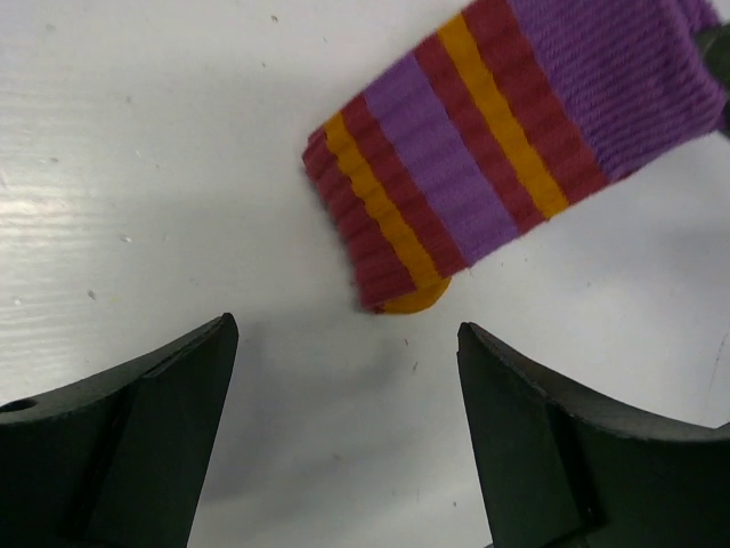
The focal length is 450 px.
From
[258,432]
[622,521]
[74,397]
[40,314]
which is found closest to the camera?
[622,521]

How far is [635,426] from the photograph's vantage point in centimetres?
6.7

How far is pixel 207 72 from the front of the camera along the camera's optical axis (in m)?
0.19

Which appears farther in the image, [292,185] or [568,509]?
[292,185]

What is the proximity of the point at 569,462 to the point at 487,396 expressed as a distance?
1.79 inches

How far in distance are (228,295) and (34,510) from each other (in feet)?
0.42

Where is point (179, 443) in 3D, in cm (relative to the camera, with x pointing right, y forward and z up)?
(-4.4, 10.6, -4.0)

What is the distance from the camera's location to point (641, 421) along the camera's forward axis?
71 mm

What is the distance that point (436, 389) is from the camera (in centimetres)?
23.7

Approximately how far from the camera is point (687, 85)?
0.13 m

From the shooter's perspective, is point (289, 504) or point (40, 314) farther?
point (289, 504)

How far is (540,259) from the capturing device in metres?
0.28

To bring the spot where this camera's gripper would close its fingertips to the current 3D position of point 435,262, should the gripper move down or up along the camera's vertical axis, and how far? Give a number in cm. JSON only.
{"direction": "up", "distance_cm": 2.3}

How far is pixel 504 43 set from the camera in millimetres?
146

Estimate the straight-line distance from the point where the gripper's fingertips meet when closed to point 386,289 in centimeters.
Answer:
4.5

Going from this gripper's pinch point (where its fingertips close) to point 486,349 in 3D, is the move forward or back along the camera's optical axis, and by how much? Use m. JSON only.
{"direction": "back", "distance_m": 0.033}

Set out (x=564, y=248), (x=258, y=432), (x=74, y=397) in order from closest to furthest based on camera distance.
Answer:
(x=74, y=397) → (x=258, y=432) → (x=564, y=248)

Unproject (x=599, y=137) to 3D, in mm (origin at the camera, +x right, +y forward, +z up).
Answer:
(79, 148, 47)

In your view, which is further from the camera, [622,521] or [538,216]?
[538,216]

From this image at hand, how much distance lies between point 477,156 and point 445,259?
0.04m

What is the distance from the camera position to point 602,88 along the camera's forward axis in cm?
14.3

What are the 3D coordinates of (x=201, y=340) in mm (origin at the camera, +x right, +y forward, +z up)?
(-43, 119, -17)

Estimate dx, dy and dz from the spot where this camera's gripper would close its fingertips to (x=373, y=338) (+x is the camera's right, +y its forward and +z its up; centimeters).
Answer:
(1.1, 7.1, -1.3)

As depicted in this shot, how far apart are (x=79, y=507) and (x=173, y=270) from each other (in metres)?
0.12

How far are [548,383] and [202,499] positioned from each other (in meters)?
0.15

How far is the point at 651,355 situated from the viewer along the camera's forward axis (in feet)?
1.08

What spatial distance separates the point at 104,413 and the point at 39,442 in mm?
15
